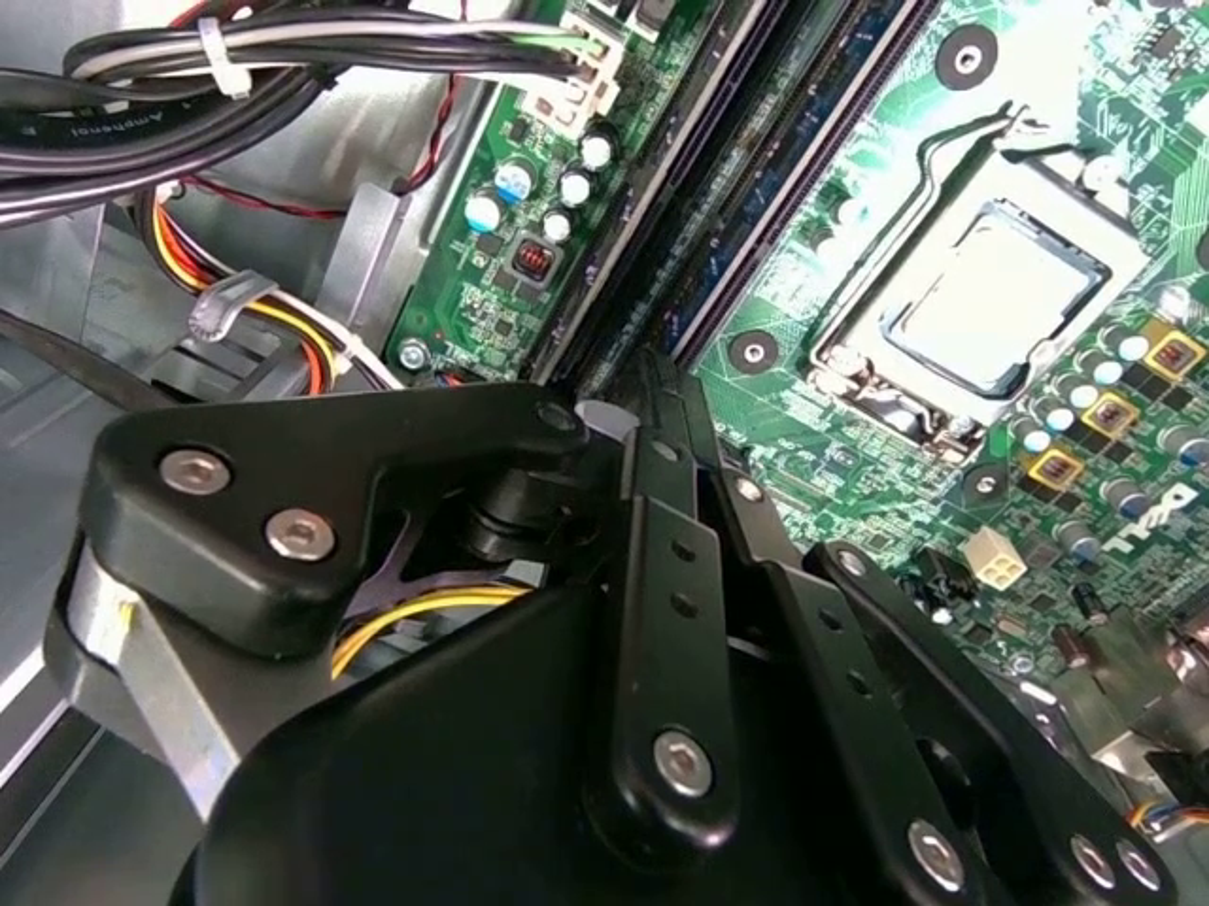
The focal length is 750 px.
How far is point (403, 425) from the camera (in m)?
0.100
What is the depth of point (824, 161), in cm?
15.7
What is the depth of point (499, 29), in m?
0.116
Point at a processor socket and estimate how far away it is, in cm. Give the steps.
Pixel: (1002, 259)
Endpoints: (901, 435), (1066, 151)
Size in pixels = √((1066 - 901)² + (435 - 151)²) = 328 px
Physical size ≈ 7.2 cm
Distance from the camera = focal length × physical size / size in pixels = 750 × 7.2 / 328 = 16.5 cm
